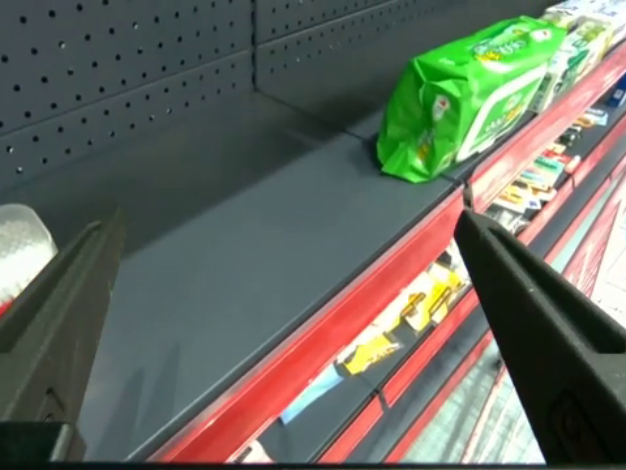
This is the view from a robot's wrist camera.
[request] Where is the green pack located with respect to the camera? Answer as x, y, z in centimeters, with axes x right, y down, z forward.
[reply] [16.4, -12.2, 33.8]
